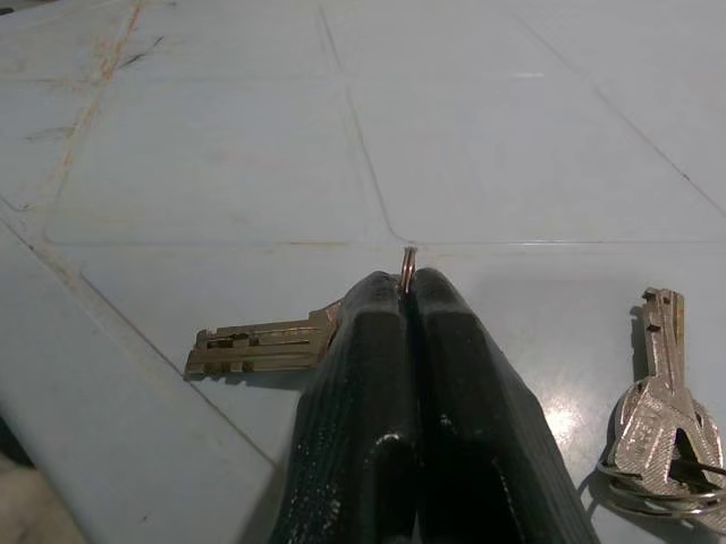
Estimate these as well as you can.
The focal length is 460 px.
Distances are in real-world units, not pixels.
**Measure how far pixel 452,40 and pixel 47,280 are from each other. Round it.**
Looks like 8 inches.

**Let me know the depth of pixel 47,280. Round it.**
Its depth is about 5 inches.

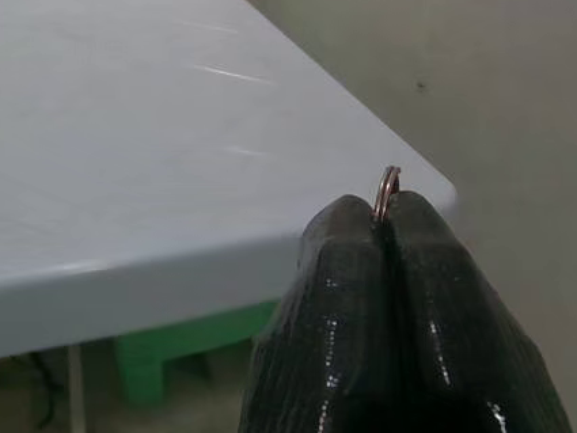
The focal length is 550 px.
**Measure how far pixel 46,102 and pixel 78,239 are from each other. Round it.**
Looks like 6 inches.

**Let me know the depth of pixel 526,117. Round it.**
Its depth is about 19 inches.

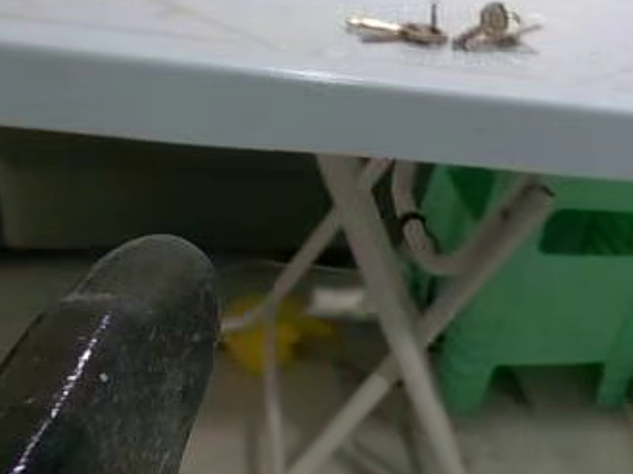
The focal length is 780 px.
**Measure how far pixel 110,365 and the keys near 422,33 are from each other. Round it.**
Looks like 16 inches.

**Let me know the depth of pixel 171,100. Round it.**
Its depth is about 14 inches.

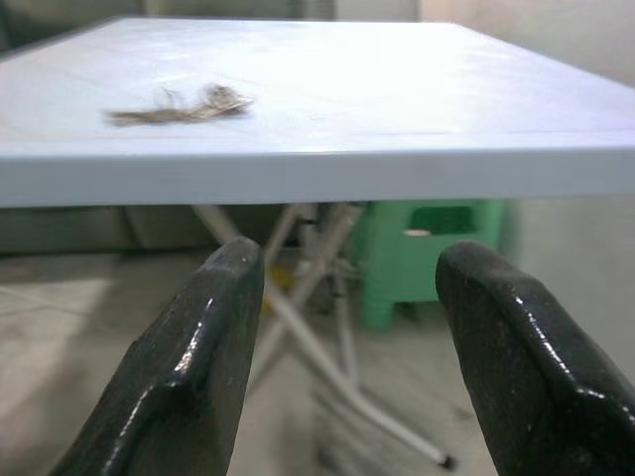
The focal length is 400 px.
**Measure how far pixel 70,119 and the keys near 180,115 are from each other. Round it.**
Looks like 3 inches.

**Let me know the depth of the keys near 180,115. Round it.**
Its depth is about 13 inches.

